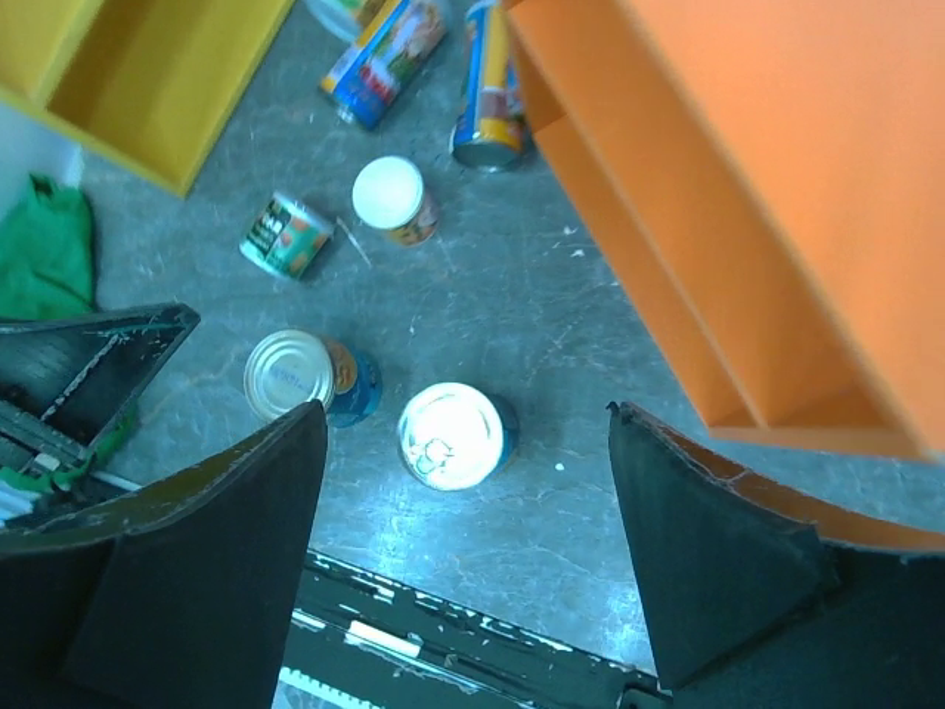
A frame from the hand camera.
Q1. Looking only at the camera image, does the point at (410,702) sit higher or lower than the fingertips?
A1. The point at (410,702) is lower in the camera image.

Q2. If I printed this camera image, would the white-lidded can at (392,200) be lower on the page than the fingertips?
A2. No.

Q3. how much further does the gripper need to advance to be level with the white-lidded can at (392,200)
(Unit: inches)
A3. To be level with the white-lidded can at (392,200), the gripper must still advance 14.0in.

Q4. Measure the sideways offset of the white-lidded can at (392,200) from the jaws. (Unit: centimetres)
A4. The lateral offset of the white-lidded can at (392,200) from the gripper fingertips is 6.9cm to the left.

